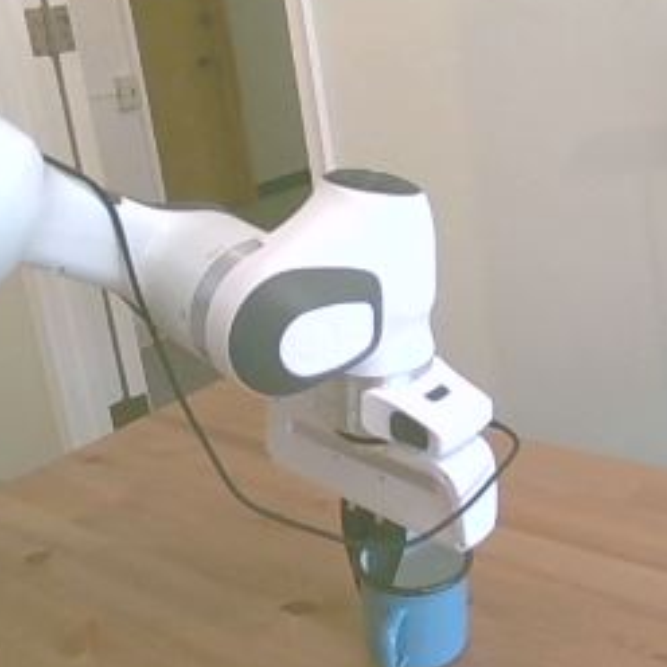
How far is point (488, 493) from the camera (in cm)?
73.6
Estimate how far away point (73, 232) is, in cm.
66.1
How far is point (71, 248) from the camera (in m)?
0.66
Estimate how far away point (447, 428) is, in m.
0.71
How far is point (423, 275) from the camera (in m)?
0.71
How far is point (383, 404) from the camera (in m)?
0.72
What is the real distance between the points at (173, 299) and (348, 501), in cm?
22.7
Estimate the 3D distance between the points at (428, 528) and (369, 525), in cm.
6.8
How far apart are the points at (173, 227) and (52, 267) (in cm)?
8.7
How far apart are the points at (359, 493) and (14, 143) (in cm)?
39.1
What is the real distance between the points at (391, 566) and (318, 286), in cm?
28.1
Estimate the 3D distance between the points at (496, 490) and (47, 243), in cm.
34.3
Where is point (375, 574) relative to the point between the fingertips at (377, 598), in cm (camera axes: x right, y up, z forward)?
-0.2, 2.6, -2.4
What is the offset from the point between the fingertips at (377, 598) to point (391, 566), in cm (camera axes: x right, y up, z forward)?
1.1, 3.2, -2.2
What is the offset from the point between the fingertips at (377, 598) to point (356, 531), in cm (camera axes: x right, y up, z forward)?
-1.6, 5.9, -2.4
